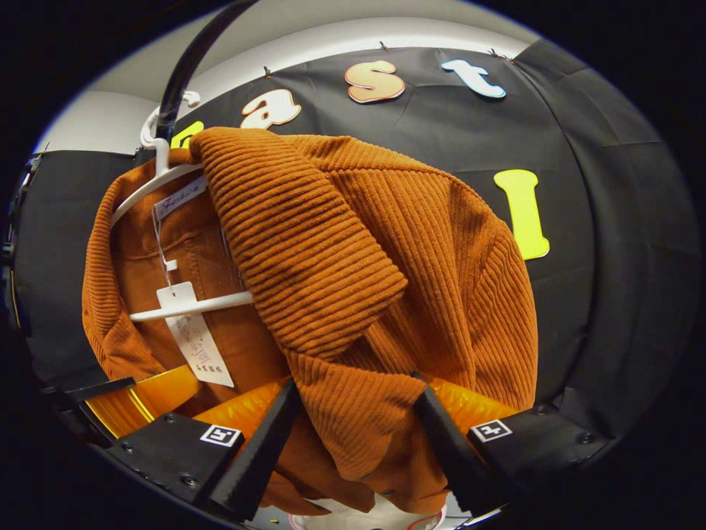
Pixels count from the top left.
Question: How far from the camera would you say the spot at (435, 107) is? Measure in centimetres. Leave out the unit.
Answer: 55.7

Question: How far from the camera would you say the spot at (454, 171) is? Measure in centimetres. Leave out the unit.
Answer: 56.3

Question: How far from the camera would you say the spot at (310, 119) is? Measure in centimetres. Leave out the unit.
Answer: 61.5

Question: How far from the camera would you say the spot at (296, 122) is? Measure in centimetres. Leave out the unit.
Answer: 62.1

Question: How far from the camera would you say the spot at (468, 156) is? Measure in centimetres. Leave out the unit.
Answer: 55.5

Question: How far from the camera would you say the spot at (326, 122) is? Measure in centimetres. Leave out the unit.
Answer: 60.9

